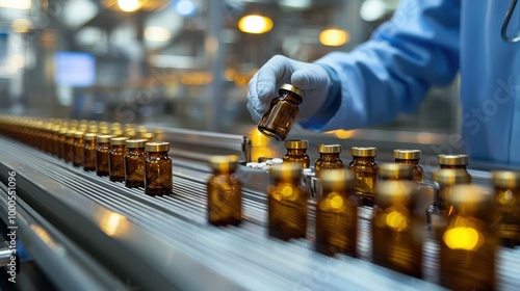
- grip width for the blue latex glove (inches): 4.1
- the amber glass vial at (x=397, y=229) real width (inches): 1.5
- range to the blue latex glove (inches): 40.5
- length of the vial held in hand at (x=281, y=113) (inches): 2.3
